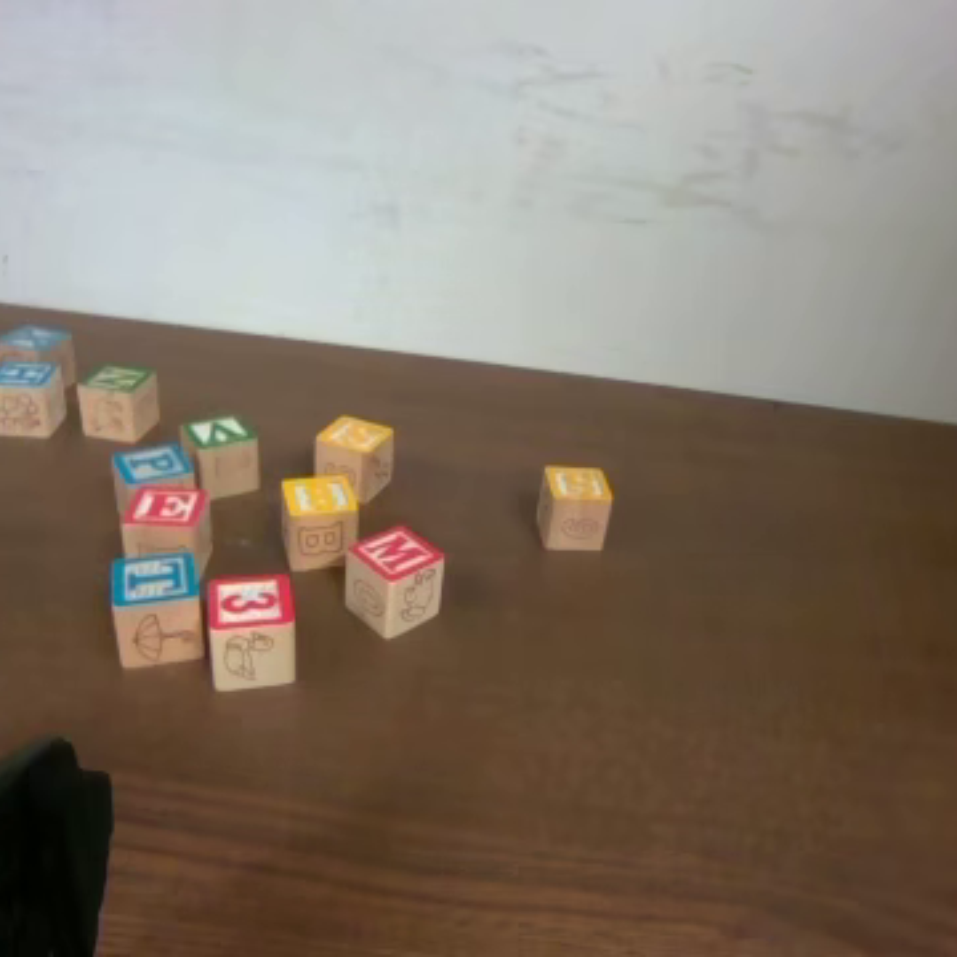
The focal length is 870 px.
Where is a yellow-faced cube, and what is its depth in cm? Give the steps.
Pixel: (575, 509)
Endpoints: (575, 469), (575, 548)
Span in pixels = 548 - 469 = 79 px
Real span ≈ 4.0 cm
Depth = focal length × real span / span in pixels = 870 × 4.0 / 79 = 44.1 cm
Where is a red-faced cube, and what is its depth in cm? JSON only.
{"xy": [166, 519], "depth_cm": 36.4}
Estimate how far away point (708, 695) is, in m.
0.358
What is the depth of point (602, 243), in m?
0.579
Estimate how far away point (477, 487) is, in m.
0.476
